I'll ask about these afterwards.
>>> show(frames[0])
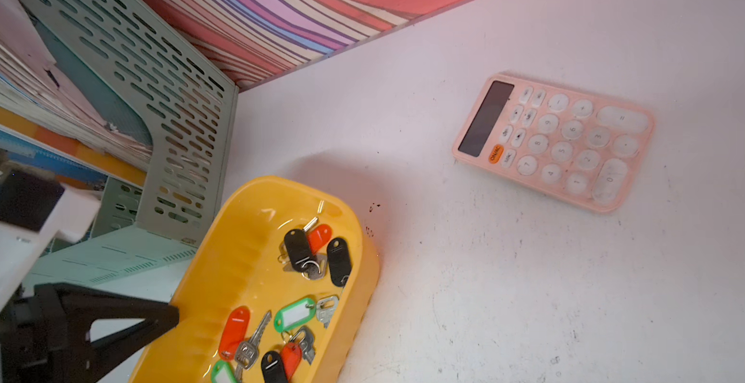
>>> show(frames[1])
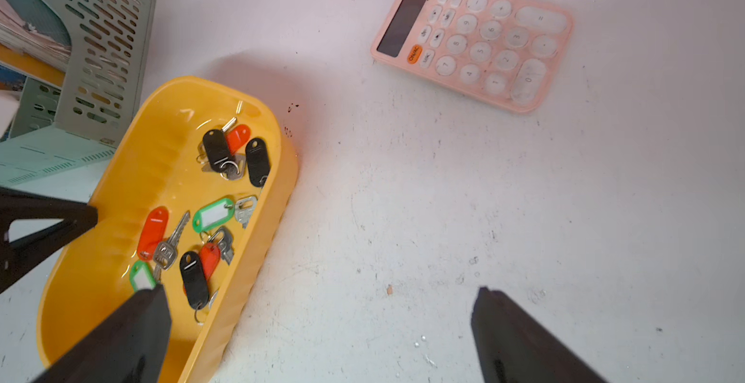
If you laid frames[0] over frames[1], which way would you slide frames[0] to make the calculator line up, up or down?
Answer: Up
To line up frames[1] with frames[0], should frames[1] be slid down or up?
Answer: Down
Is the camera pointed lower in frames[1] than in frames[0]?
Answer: Yes
